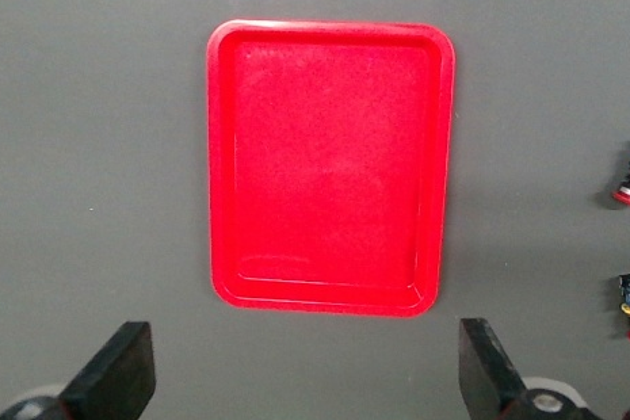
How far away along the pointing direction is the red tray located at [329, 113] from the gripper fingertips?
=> about 441 mm
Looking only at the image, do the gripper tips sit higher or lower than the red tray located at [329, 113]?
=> lower
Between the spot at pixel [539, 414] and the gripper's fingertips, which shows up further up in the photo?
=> the gripper's fingertips
